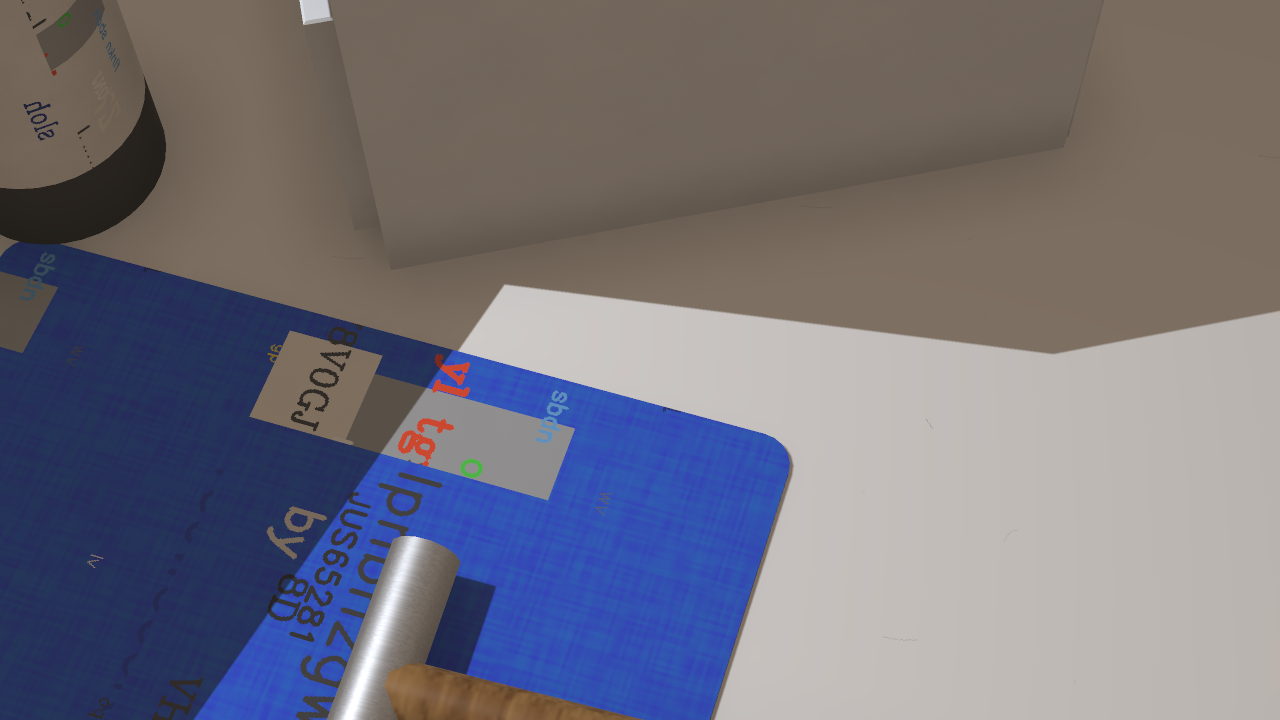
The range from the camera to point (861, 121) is 0.830 m.
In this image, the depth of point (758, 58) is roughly 0.782 m.
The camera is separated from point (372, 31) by 0.724 m.
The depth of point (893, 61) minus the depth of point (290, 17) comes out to -0.120 m.
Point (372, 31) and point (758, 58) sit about 0.150 m from each other.
